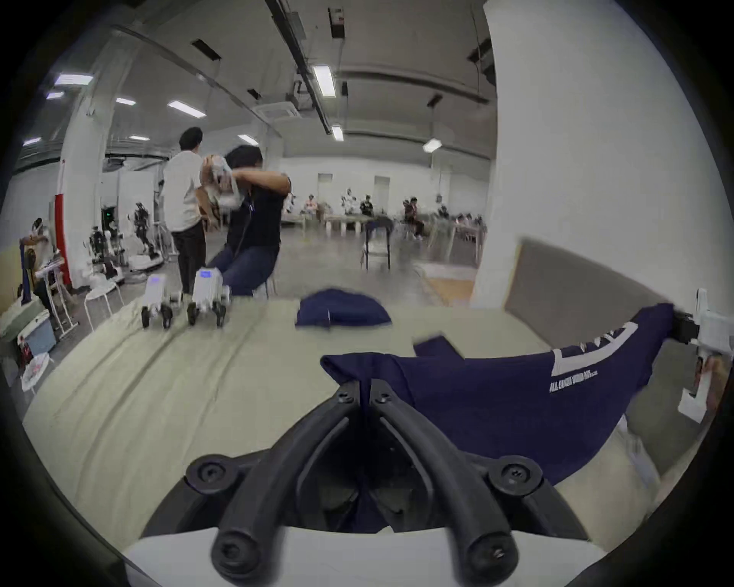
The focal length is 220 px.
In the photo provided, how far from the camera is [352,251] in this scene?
4.151m

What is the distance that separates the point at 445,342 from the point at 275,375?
508mm

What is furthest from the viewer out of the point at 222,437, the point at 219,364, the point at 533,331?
the point at 533,331

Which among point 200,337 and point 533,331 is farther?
point 533,331

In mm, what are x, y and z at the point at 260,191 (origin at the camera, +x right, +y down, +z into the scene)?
(-600, -579, 1040)

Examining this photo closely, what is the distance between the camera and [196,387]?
15.12 inches

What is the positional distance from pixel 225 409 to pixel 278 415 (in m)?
0.122

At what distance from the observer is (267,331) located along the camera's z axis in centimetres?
64.9

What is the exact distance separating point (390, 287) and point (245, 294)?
1.733 meters

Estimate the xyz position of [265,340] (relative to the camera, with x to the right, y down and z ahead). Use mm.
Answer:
(-306, 139, 603)

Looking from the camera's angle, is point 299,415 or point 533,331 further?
point 533,331

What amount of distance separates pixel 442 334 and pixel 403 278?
2.152 metres

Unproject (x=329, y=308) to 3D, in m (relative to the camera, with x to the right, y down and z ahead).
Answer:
(-0.123, 0.048, 0.703)

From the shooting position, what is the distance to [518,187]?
3.099 ft

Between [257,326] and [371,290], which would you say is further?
[371,290]

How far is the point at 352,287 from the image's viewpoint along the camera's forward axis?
2355mm

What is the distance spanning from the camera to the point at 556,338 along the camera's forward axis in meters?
0.625

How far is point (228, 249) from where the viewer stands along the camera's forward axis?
1.107 meters

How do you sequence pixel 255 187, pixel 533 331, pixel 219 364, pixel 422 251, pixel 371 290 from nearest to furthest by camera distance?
pixel 219 364
pixel 533 331
pixel 255 187
pixel 371 290
pixel 422 251

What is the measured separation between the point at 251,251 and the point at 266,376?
867 mm

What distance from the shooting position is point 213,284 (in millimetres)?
644

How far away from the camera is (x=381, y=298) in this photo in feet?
7.070

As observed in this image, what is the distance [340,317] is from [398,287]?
71.52 inches
